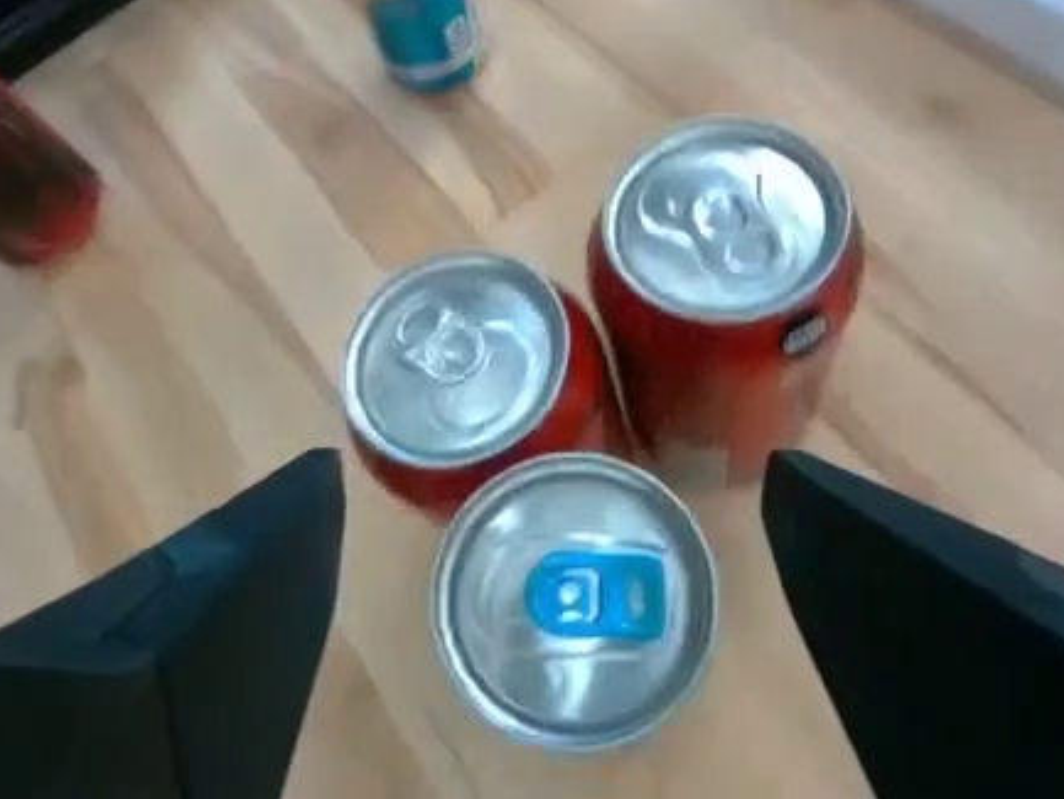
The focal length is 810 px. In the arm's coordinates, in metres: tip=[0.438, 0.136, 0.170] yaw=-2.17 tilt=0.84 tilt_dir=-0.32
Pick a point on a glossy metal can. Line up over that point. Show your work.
Glossy metal can: pixel (578, 569)
Spot straight below the gripper: (625, 552)
Offset right in the picture ≈ -0.009 m
Offset up in the picture ≈ -0.003 m
Picture right, in the arm's axes = (cos(yaw), sin(yaw)) = (cos(-2.17), sin(-2.17)) = (-0.564, -0.826)
Picture up, in the arm's axes = (-sin(yaw), cos(yaw)) = (0.826, -0.564)
Move = offset right × picture right + offset up × picture up = -0.009 × (-0.564, -0.826) + (-0.003) × (0.826, -0.564) = (0.003, 0.009) m
New position = tip + move = (0.438, 0.136) + (0.003, 0.009) = (0.441, 0.145) m
Length of the move = √(0.003² + 0.009²) = 0.009 m
Lined up to begin with (within 0.02 m)? 0.009 < 0.02, so yes
